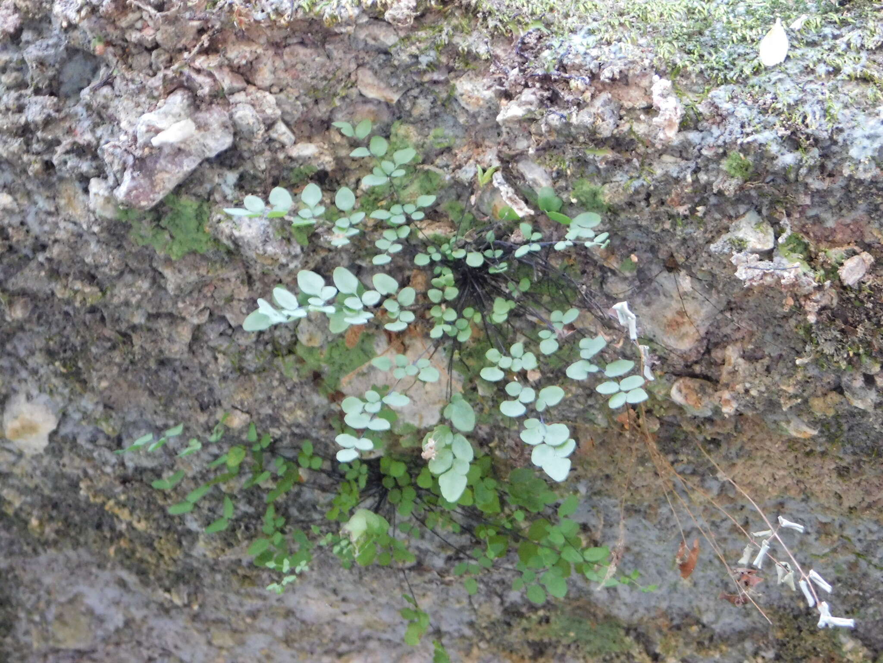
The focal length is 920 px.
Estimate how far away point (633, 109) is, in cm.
35.9
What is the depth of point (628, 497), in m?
0.454
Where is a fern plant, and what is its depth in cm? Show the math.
Position in the image: (480, 341)
Endpoints: (413, 151), (413, 642)
Apparent span = 642 - 151 = 491 px
True span ≈ 21.8 cm
Distance = focal length * true span / apparent span = 920 * 21.8 / 491 = 40.8 cm
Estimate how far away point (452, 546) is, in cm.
48.6
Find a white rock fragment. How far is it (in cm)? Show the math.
Position in the image: (666, 108)
Endpoints: (661, 78), (670, 140)
Apparent span = sqrt((670 - 661)^2 + (140 - 78)^2) = 63 px
True span ≈ 2.4 cm
Distance = focal length * true span / apparent span = 920 * 2.4 / 63 = 35.0 cm
